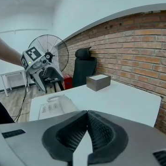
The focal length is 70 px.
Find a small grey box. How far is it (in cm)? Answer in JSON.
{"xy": [98, 83], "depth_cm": 56.9}
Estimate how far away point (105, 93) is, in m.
0.546
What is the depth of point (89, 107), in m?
0.391
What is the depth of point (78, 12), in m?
0.922
